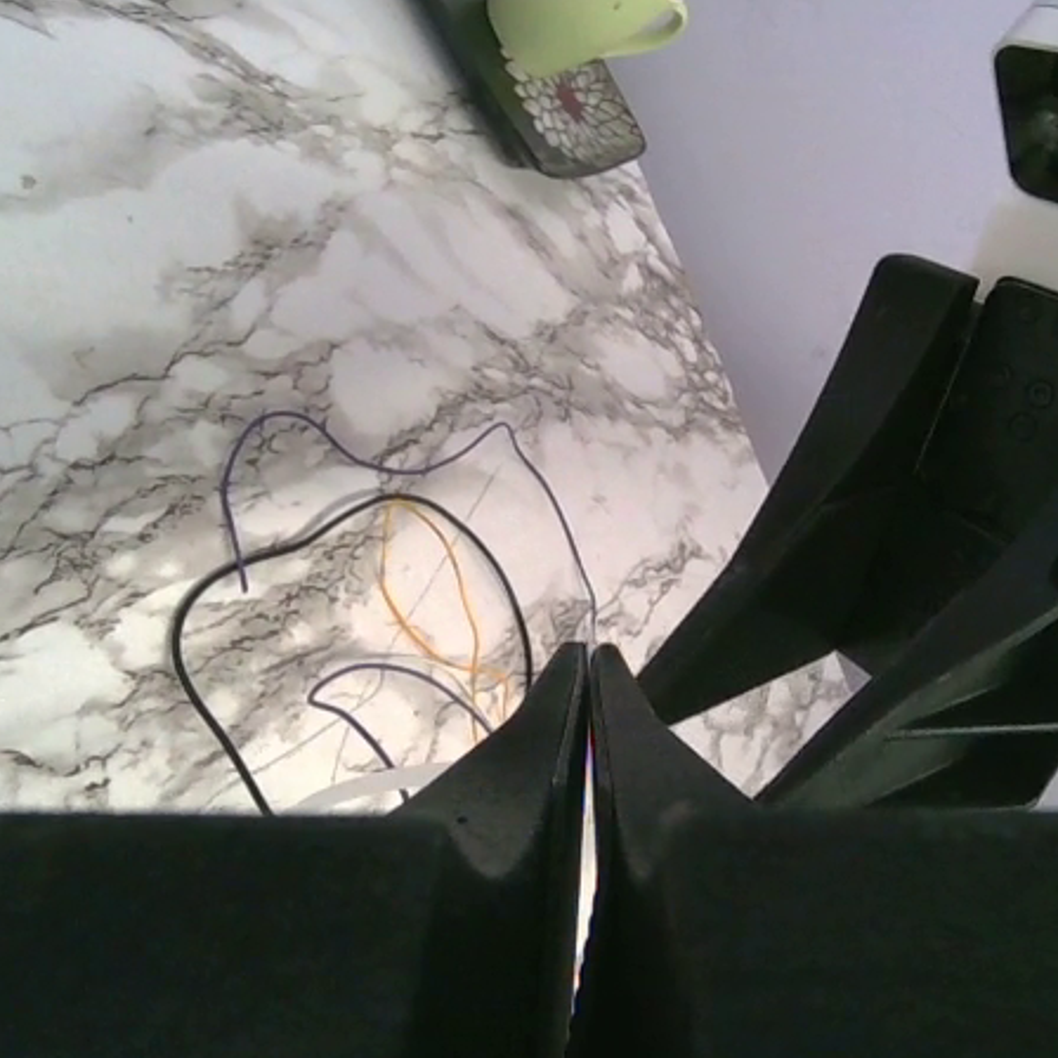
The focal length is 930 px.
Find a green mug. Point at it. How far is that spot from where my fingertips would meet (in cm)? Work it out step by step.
Where the fingertips would meet: pixel (560, 655), depth: about 15.0 cm
Green mug: pixel (556, 22), depth: about 56.2 cm
Forward = object depth - fingertip depth = 56.2 - 15.0 = 41.2 cm
Right of the fingertips: about -2.0 cm
Down from the fingertips: about -33.7 cm
Straight-line distance = sqrt(forward^2 + right^2 + down^2) = sqrt(41.2^2 + (-2.0)^2 + (-33.7)^2) = 53.3 cm
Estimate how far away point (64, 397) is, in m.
0.284
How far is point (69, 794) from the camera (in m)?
0.249
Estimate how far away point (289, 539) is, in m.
0.337
